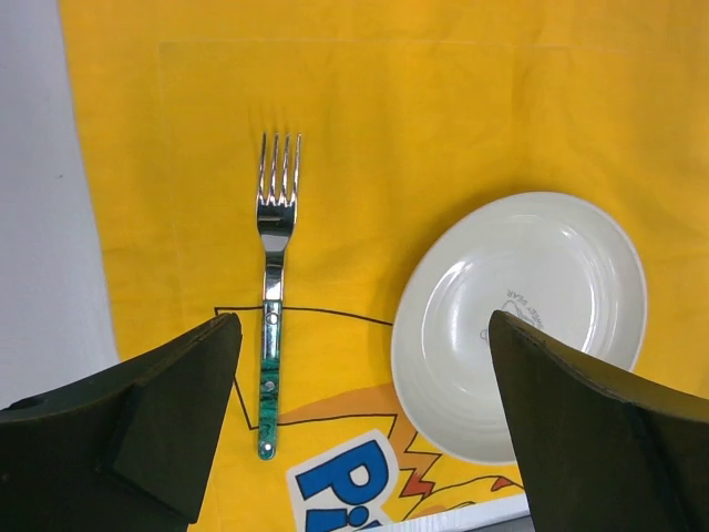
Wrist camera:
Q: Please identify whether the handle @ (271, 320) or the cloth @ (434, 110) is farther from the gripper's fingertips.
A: cloth
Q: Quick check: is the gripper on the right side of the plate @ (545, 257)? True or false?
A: false
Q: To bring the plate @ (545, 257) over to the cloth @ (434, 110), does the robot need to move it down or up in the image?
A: up
